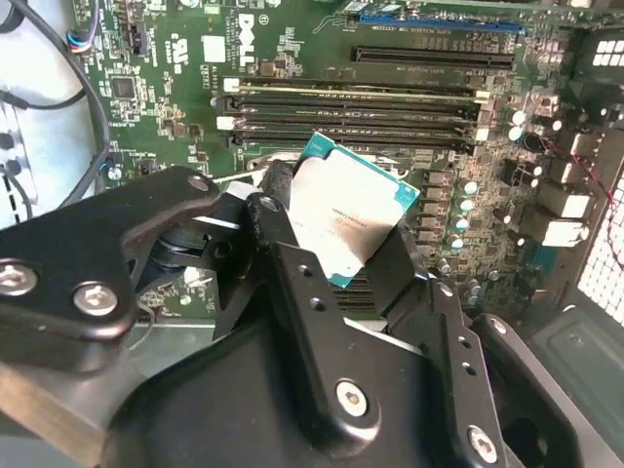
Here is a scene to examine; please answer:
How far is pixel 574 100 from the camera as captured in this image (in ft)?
0.77

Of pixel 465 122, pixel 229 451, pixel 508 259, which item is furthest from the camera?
pixel 508 259

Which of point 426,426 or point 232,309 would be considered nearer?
point 426,426

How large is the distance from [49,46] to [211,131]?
4.05 inches

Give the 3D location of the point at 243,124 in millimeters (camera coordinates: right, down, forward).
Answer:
(-40, -64, 228)

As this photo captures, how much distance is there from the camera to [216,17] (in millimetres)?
210

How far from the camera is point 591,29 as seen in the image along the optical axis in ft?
0.71

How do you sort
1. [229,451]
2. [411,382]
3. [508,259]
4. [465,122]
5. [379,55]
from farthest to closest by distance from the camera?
[508,259], [465,122], [379,55], [411,382], [229,451]

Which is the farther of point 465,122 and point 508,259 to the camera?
point 508,259

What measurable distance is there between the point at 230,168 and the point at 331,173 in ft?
0.42

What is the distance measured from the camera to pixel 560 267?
0.27 m

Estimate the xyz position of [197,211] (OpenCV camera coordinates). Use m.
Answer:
(-0.029, -0.005, 0.098)

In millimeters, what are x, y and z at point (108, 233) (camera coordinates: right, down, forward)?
(-39, 0, 75)

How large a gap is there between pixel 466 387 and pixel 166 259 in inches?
3.01

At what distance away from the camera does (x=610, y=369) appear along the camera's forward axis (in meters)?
0.21

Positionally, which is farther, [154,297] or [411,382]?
[154,297]

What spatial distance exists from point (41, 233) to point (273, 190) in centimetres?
7.1

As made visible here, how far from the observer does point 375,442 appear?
65mm

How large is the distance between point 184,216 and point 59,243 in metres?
0.03

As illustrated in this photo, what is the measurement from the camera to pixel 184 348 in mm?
267

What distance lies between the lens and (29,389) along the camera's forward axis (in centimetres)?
5.4

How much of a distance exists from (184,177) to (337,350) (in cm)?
6.2

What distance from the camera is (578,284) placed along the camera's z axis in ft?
0.82
